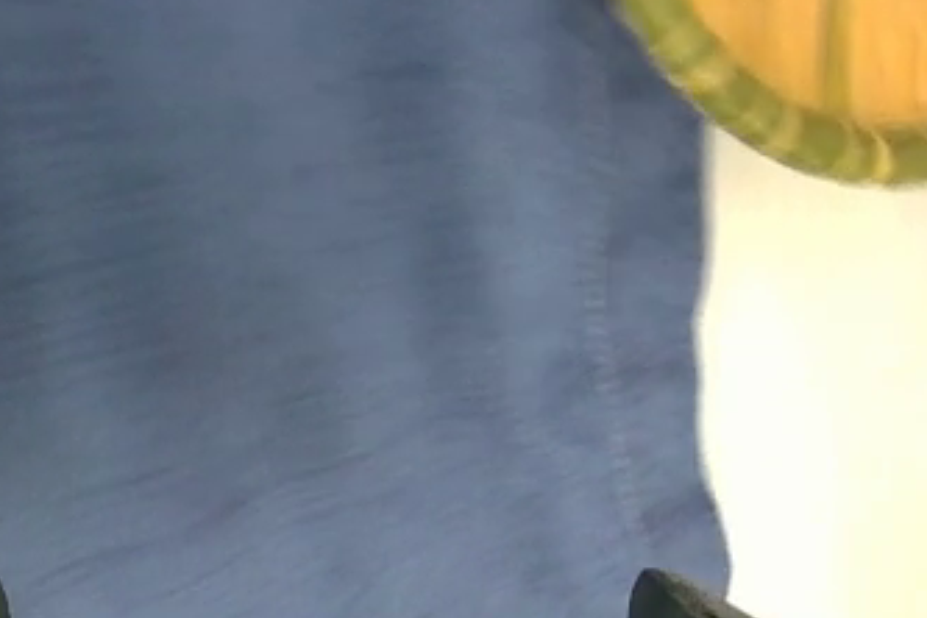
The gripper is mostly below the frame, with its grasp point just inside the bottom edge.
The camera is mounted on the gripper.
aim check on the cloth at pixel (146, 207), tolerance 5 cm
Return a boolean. true
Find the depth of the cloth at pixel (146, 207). 15.9 cm
